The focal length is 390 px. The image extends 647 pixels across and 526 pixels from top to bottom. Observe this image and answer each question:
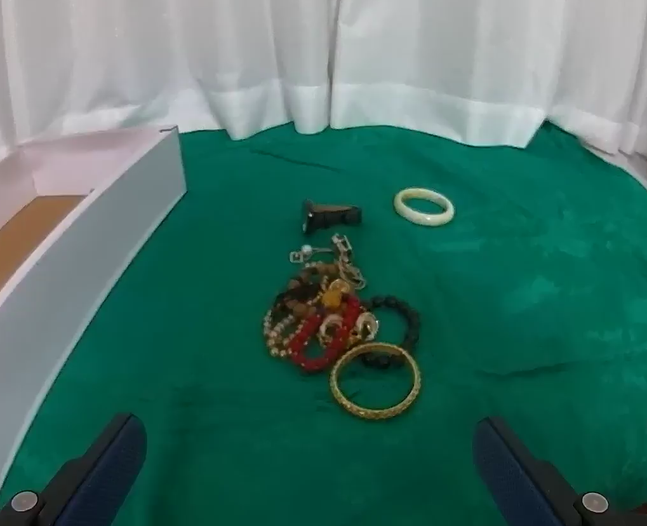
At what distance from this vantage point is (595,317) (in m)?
0.33

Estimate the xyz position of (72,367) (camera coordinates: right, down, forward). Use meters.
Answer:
(-0.220, 0.087, 0.283)

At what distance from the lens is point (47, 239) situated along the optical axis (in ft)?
0.87

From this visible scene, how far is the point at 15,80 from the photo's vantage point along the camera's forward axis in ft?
1.64

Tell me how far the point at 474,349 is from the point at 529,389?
60 mm

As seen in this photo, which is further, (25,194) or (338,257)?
(25,194)

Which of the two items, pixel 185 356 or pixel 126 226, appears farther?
pixel 126 226

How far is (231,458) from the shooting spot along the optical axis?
0.763 ft

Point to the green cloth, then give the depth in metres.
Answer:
[532,330], 0.321 metres

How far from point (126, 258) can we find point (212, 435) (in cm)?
23.2

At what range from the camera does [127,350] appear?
0.30 metres

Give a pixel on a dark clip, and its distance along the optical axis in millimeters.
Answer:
(329, 216), 443 millimeters

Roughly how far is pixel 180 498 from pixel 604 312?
430 mm

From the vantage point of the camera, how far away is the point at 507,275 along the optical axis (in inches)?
14.94

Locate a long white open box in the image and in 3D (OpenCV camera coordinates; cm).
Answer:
(13, 291), at (-22.7, 1.5, 22.1)

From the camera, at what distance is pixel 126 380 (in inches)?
10.91

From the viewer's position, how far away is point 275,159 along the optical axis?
0.59 metres

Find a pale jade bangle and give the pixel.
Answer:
(423, 207)

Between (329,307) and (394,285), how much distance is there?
0.07 meters

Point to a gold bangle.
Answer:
(375,381)

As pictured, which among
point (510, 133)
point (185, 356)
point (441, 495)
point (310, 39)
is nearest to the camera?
point (441, 495)

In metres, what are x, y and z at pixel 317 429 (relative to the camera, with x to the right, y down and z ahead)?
(-0.004, 0.115, 0.255)
